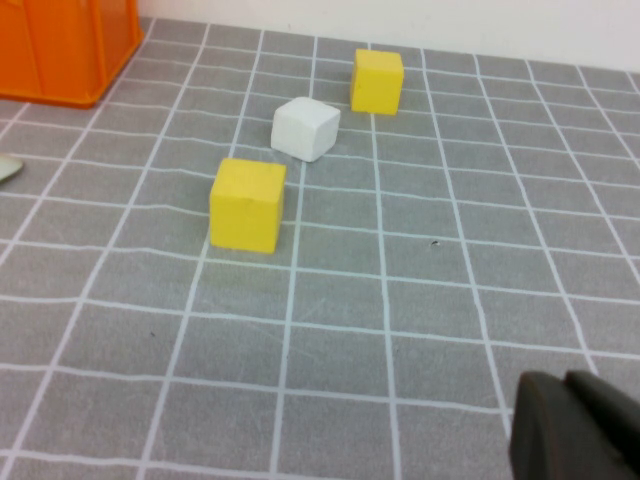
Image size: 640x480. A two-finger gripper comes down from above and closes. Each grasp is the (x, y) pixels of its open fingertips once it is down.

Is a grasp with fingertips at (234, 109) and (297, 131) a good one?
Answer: No

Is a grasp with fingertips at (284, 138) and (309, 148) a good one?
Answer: No

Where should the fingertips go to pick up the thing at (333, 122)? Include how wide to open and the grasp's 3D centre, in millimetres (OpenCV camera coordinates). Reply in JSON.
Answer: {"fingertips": [[266, 116], [356, 154]], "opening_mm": 75, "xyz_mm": [-5, -83, 423]}

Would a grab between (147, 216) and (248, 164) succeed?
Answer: No

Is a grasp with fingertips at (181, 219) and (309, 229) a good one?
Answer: Yes

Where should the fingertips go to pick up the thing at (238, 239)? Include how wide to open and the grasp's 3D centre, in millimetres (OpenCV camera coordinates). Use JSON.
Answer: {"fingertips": [[195, 211], [298, 224]], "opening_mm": 58, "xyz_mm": [-40, -20, 341]}

